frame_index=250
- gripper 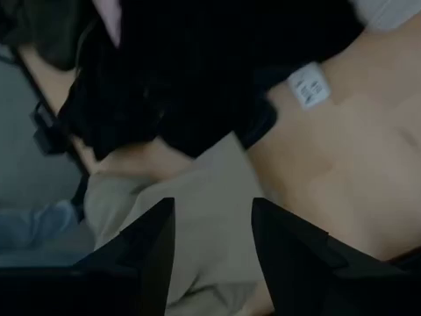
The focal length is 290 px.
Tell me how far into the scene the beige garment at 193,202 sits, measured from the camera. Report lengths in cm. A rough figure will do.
33cm.

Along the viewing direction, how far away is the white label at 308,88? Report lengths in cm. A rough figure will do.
38cm.

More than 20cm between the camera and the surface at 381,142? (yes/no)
Yes.

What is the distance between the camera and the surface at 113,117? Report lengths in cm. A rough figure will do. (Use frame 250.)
43cm.

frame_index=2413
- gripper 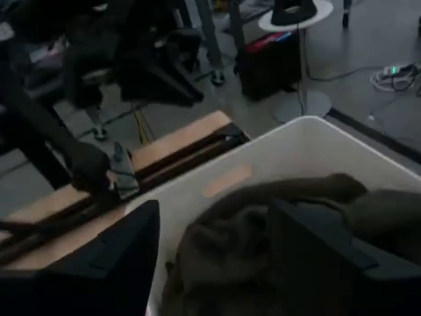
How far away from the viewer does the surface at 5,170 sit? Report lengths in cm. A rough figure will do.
257cm.

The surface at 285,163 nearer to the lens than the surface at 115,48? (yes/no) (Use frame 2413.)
No.

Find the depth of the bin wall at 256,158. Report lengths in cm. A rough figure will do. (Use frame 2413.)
40cm.

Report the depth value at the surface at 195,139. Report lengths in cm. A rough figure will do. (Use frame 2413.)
78cm.

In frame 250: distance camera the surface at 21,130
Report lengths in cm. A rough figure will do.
164cm.

